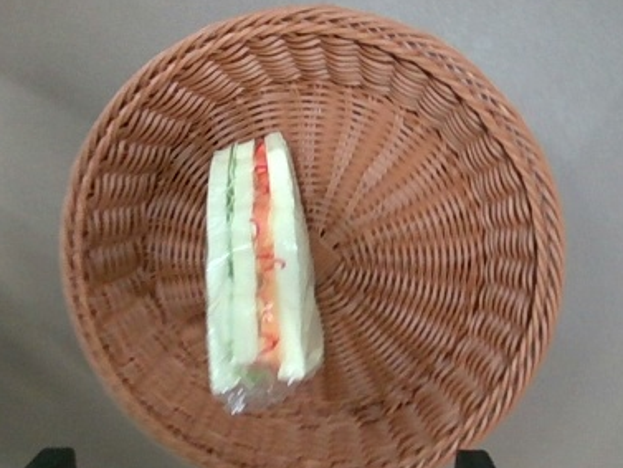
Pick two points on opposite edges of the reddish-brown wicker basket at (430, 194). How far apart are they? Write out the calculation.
Real size ≈ 28.9 cm
Opposite edges: (63, 251), (562, 251)
Size in the image = 562 - 63 = 499 px
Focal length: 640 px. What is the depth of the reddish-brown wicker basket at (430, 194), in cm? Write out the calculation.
Depth = focal length × real size / size in the image = 640 × 28.9 / 499 = 37.1 cm
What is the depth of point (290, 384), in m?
0.318
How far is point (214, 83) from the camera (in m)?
0.373
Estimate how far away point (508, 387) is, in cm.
37.8
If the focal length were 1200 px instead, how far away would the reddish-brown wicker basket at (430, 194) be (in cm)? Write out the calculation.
Depth = focal length × real size / size in the image = 1200 × 28.9 / 499 = 69.5 cm
